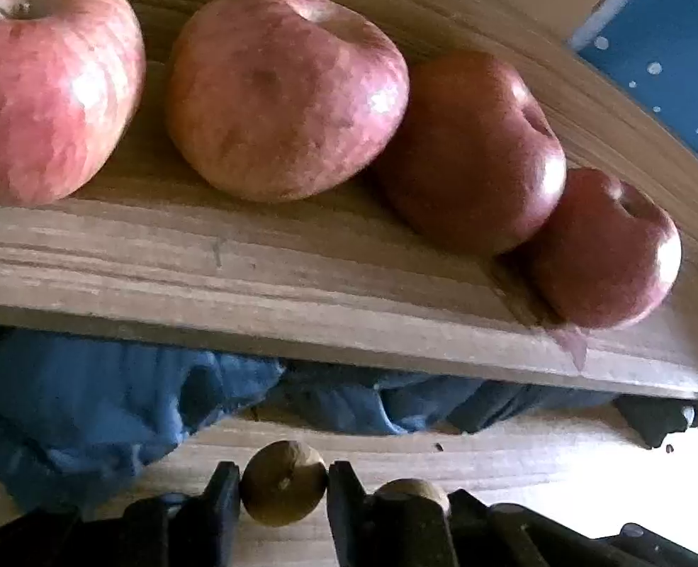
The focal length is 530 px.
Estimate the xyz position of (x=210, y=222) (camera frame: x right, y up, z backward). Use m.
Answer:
(-0.038, 0.017, -0.142)

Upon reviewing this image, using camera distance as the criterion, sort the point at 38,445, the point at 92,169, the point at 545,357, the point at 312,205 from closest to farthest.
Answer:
the point at 92,169, the point at 38,445, the point at 312,205, the point at 545,357

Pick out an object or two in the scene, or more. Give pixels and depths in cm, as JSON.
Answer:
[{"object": "small round brown fruit", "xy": [283, 483], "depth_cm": 13.4}, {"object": "curved wooden shelf", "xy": [207, 283], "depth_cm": 13.2}]

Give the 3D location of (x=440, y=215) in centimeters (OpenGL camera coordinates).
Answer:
(2.9, 2.2, -16.5)

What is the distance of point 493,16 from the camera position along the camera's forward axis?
175 mm

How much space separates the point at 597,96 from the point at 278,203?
0.157 meters

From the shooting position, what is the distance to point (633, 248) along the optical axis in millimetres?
169

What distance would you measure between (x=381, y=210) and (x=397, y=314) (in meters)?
0.040

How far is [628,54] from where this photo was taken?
201 mm

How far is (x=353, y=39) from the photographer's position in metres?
0.128

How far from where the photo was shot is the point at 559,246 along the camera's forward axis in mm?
180

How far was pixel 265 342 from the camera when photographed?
0.136 m

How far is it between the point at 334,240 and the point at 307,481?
0.072 m

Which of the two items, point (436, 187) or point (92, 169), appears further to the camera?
point (436, 187)

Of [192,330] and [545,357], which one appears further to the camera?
[545,357]

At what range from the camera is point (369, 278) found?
0.160 metres

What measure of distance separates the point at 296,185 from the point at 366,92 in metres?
0.030

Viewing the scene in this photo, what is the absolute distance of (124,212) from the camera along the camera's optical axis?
5.12 inches
